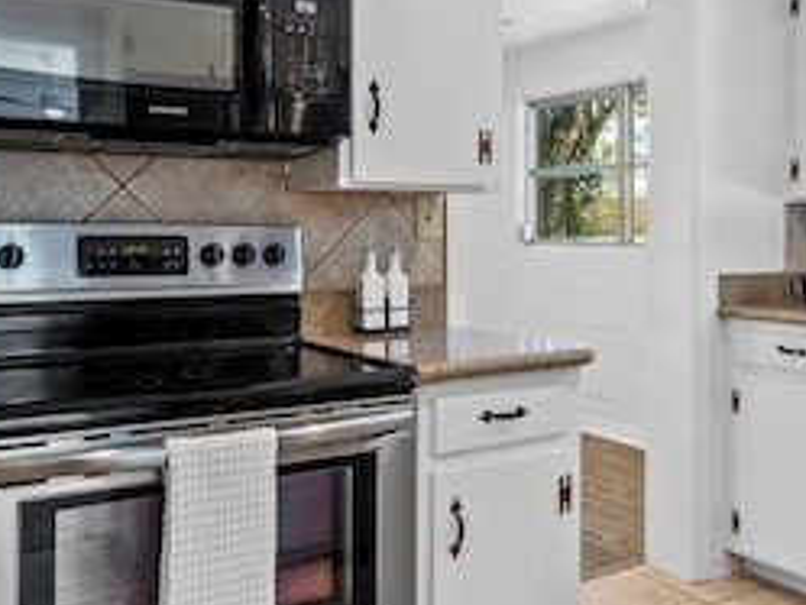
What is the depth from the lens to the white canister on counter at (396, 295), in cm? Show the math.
Opposite edges: (395, 249), (399, 331)
Physical size parallel to the image plane ~ 21.5 cm
Apparent size = sqrt((399 - 395)**2 + (331 - 249)**2) = 82 px
Focal length ~ 980 px
Depth = focal length * physical size / apparent size = 980 * 21.5 / 82 = 257.0 cm
